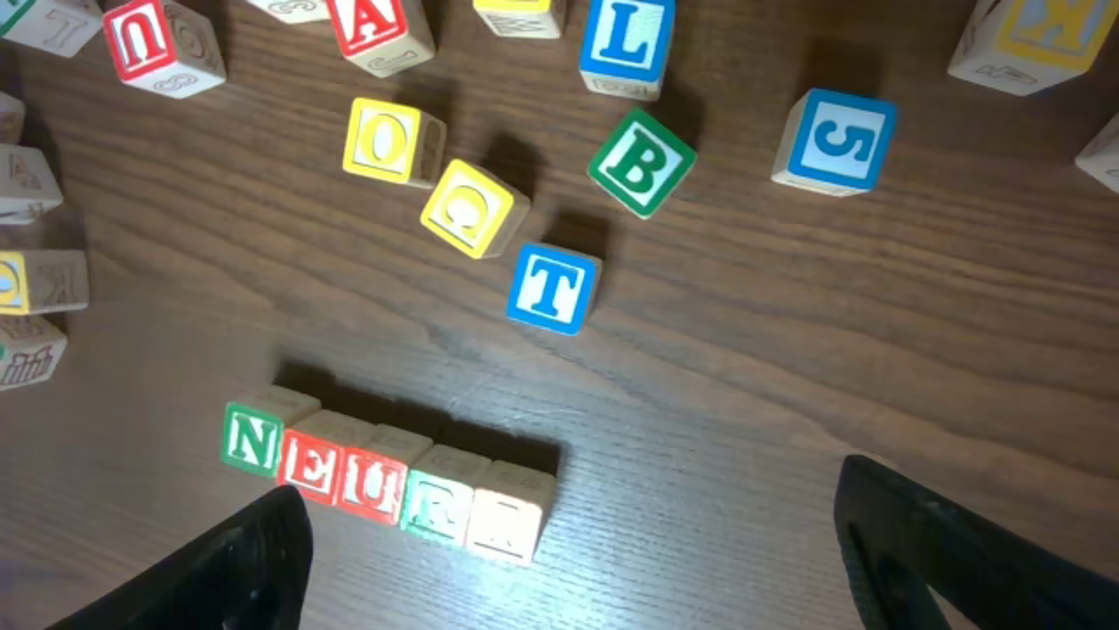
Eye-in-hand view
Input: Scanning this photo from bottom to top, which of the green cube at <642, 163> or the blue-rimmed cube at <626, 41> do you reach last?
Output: the blue-rimmed cube
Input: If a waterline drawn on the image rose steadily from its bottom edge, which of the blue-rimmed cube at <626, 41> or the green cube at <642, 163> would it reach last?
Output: the blue-rimmed cube
